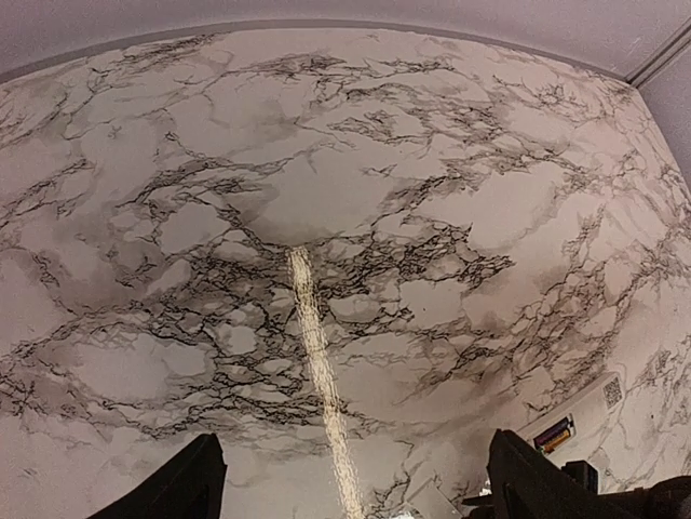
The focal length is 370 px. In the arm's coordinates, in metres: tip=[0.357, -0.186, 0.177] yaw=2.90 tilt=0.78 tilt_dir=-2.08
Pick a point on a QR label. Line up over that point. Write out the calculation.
QR label: pixel (612, 389)
Going straight down, the gripper lands at: (300, 414)
Gap right in the picture ≈ 0.306 m
Gap up in the picture ≈ -0.009 m (measured in the arm's xy plane; from this camera angle, the point appears above the landing spot)
Picture right, in the arm's axes = (cos(yaw), sin(yaw)) = (cos(2.90), sin(2.90)) = (-0.971, 0.239)
Picture up, in the arm's axes = (-sin(yaw), cos(yaw)) = (-0.239, -0.971)
Move = gap right * picture right + gap up * picture up = 0.306 * (-0.971, 0.239) + (-0.009) * (-0.239, -0.971) = (-0.295, 0.082) m
New position = tip + move = (0.357, -0.186) + (-0.295, 0.082) = (0.062, -0.104) m
Length of the move = sqrt((-0.295)^2 + 0.082^2) = 0.306 m
Lined up before the move (within 0.02 m)? 0.306 >= 0.02, so no
